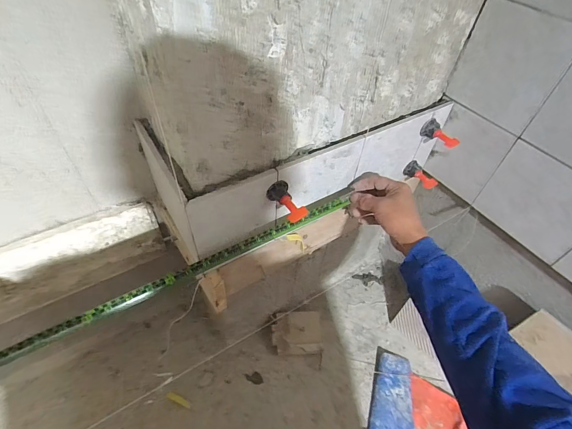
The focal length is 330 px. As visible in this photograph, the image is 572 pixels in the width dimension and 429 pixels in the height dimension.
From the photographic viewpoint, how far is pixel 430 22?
42.9cm

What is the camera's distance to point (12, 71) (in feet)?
1.191

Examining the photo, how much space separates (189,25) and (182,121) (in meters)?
0.089

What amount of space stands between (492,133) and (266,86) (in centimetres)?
38.3

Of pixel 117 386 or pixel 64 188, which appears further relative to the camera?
pixel 117 386

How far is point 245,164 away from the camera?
0.411 metres

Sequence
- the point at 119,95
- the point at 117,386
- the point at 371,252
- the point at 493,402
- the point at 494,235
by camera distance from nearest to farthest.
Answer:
the point at 493,402, the point at 119,95, the point at 494,235, the point at 117,386, the point at 371,252

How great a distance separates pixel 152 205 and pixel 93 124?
0.184 meters

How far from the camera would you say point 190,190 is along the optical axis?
40.1cm

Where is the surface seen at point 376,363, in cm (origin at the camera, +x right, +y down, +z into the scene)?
(20.9, 34.6, 76.1)

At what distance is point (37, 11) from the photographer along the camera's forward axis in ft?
1.115

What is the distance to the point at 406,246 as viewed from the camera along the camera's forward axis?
448 mm

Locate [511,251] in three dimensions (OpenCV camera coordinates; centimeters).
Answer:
(39.4, 6.5, 58.0)

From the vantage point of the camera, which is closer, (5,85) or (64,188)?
(5,85)

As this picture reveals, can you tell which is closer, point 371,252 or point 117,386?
point 117,386

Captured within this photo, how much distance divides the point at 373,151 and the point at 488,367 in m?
0.315

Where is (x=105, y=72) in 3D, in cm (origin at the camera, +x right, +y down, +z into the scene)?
(-23.2, -18.3, 41.4)

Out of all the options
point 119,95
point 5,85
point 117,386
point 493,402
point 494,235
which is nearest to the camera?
point 493,402

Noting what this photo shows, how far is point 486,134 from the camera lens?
20.64 inches

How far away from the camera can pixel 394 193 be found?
1.572ft

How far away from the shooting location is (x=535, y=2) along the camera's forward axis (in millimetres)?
401

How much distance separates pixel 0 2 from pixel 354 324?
33.11 inches

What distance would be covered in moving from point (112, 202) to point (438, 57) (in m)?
0.562
